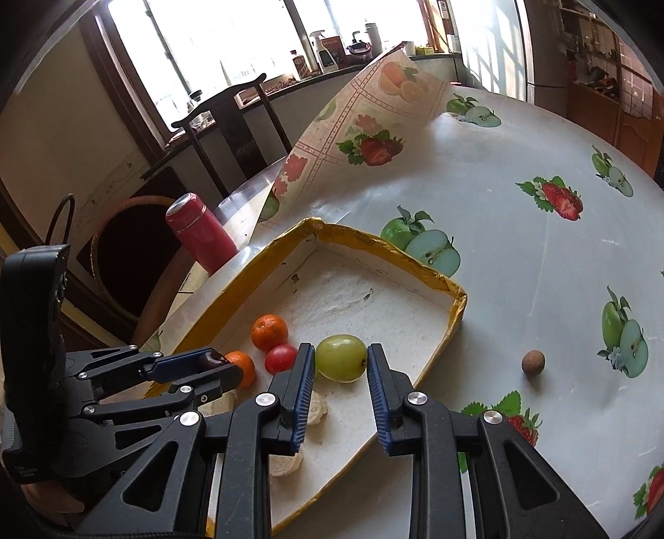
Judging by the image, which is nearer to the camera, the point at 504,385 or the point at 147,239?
the point at 504,385

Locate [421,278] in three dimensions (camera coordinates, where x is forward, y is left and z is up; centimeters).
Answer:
(21.6, -7.2, 0.6)

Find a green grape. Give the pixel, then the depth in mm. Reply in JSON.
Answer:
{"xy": [341, 358], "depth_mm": 116}

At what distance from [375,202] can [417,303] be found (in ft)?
0.46

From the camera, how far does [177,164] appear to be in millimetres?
921

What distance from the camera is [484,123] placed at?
0.28m

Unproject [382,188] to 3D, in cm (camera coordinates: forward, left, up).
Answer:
(30.1, -5.5, 12.3)

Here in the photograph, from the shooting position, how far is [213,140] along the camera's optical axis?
0.92 meters

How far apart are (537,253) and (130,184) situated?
1.45 m

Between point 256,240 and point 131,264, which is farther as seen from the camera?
point 131,264

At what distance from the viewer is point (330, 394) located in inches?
7.96

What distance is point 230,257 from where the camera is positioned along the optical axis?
39.7 cm

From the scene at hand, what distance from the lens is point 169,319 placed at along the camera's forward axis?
27.5 centimetres

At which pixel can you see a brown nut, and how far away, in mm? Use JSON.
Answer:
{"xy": [532, 362], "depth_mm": 149}

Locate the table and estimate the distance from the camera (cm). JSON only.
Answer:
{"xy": [519, 257], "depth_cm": 20.0}

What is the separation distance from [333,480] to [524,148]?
1.377ft

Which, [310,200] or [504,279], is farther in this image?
[310,200]

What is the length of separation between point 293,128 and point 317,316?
116.9 centimetres

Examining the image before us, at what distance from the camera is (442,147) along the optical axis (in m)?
0.29

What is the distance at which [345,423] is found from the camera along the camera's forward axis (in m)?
0.18
